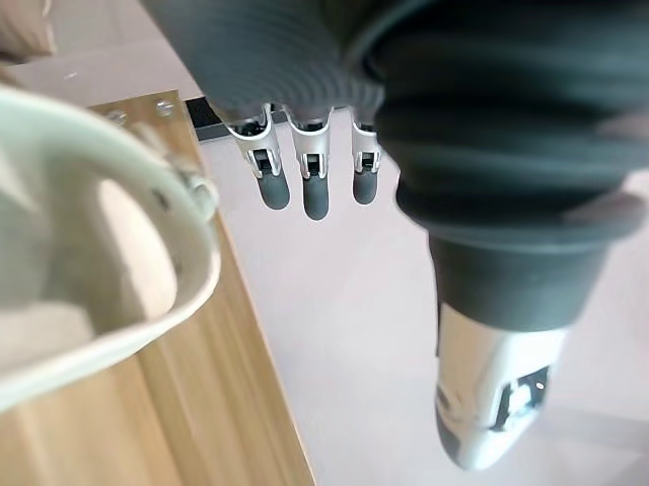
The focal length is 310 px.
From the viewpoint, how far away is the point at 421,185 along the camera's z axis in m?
0.058

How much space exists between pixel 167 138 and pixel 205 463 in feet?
0.587

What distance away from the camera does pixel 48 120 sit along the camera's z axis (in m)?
0.080

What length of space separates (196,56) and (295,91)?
2.2 cm

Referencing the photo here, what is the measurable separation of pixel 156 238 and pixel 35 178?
0.160 feet

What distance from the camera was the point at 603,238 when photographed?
0.046 metres

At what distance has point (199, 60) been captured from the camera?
0.207ft

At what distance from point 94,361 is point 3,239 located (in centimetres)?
6.5

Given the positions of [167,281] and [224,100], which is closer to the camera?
[224,100]

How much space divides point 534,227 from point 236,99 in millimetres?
72

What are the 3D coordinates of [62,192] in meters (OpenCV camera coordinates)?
(-0.108, -0.023, 0.121)

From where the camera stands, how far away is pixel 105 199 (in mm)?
135

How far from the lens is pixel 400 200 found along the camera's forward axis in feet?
0.222

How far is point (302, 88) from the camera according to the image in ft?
0.235

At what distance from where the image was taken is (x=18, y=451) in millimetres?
96

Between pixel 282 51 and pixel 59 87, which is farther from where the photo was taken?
pixel 59 87

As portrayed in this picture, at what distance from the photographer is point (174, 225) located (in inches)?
3.79

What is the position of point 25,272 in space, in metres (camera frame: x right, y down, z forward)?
(-0.118, 0.008, 0.116)

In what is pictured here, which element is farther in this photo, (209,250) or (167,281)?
(167,281)

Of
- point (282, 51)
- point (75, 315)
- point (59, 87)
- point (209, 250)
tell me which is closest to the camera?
point (282, 51)

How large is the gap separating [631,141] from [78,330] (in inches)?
7.02

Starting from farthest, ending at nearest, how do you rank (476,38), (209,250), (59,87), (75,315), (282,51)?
(59,87) → (75,315) → (209,250) → (282,51) → (476,38)

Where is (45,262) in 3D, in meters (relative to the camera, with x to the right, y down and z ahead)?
(-0.118, 0.005, 0.124)
